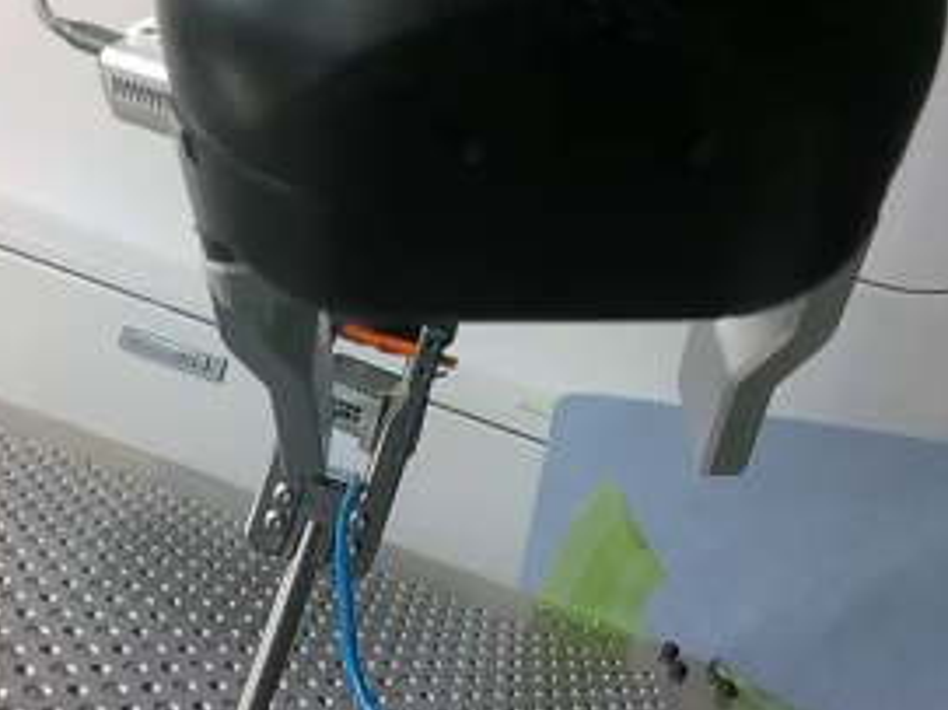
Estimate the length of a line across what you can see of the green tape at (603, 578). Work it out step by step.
Physical size ≈ 6.7 cm
Edge pixels: (566, 536), (660, 583)
Size in the image = sqrt((660 - 566)^2 + (583 - 536)^2) = 105 px
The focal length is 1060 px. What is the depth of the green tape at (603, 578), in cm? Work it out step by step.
Distance = focal length * physical size / size in the image = 1060 * 6.7 / 105 = 67.6 cm
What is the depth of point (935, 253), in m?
1.21
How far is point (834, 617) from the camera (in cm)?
87.6
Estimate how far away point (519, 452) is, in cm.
104.7
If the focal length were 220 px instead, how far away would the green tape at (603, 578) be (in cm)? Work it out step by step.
Distance = focal length * physical size / size in the image = 220 * 6.7 / 105 = 14.0 cm
